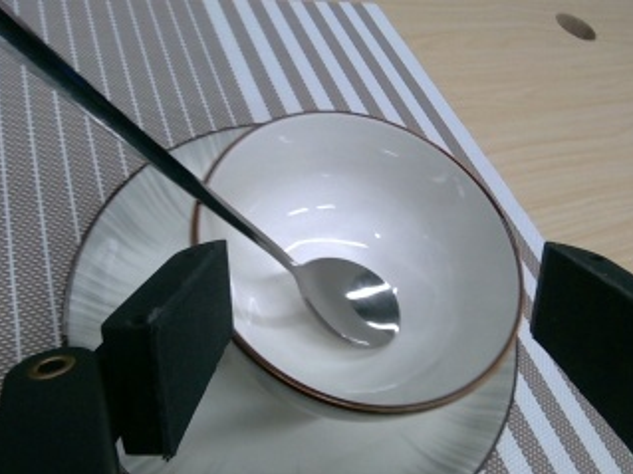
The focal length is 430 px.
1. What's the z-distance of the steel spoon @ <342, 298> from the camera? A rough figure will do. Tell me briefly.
Depth: 7 inches.
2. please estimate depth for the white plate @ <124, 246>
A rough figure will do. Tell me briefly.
The white plate @ <124, 246> sits about 7 inches away.
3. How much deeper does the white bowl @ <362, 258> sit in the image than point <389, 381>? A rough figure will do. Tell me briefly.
The white bowl @ <362, 258> is farther by 1 inch.
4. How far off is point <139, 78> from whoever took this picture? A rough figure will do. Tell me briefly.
About 10 inches.
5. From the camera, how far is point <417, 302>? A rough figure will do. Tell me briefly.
The depth is 7 inches.
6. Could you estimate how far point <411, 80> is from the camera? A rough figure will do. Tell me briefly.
The depth is 13 inches.
